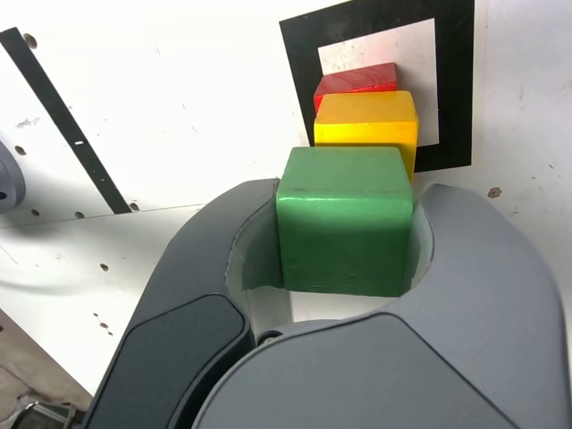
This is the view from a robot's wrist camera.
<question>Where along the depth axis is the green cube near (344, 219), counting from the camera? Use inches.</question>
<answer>4 in</answer>
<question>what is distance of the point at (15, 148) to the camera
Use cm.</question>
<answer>29 cm</answer>
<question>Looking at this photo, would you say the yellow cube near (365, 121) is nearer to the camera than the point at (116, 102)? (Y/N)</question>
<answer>Y</answer>
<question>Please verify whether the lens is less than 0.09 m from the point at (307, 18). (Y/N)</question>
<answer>N</answer>
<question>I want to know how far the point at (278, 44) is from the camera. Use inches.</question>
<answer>8 in</answer>
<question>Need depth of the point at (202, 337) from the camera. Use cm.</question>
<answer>7 cm</answer>
